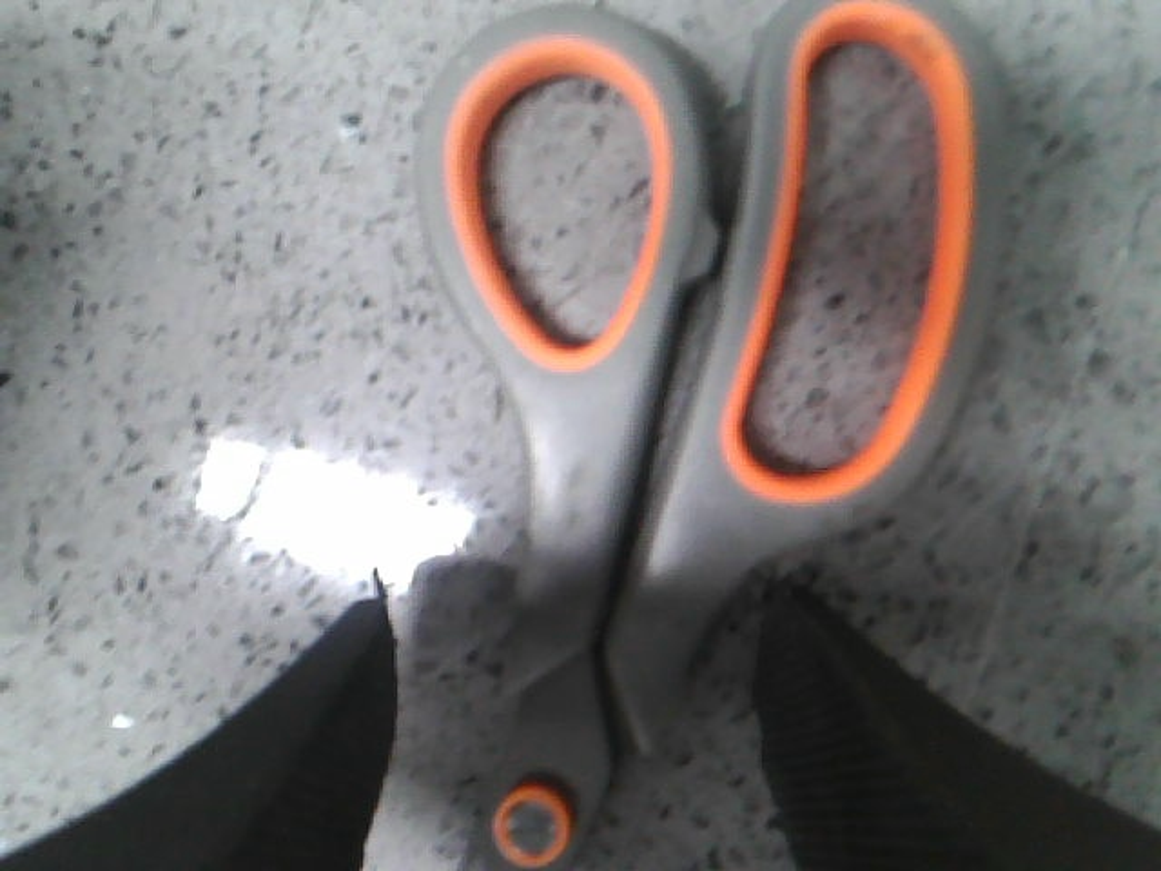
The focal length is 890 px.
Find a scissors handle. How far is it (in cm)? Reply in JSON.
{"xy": [728, 512], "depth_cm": 11.8}
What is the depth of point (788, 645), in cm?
10.5
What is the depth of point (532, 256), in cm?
12.9
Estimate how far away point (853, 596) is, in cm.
12.7
